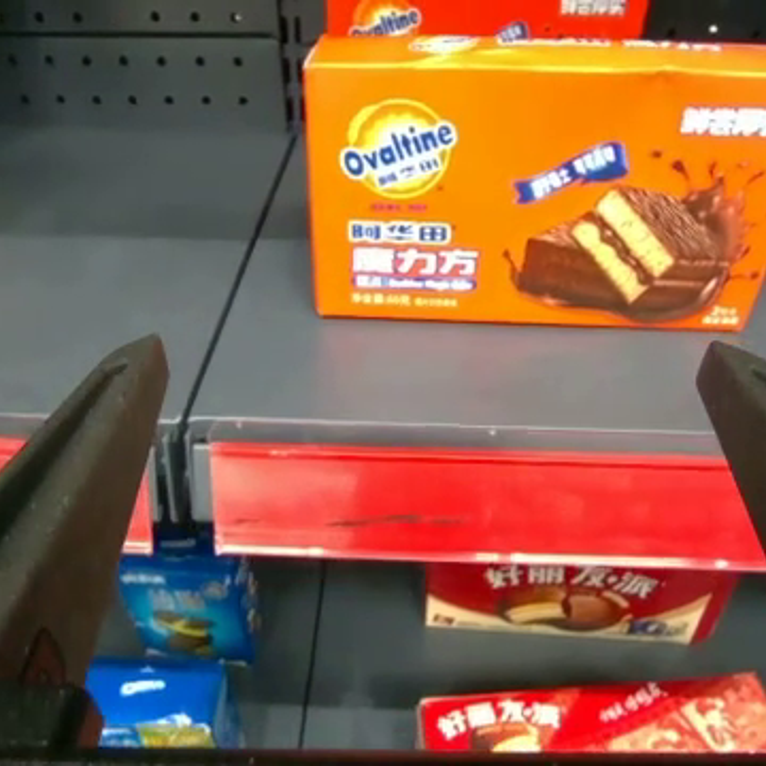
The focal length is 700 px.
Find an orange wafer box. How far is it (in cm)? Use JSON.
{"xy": [564, 181], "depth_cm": 25.8}
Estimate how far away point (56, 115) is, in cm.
47.6
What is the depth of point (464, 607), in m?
0.64
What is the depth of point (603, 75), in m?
0.23
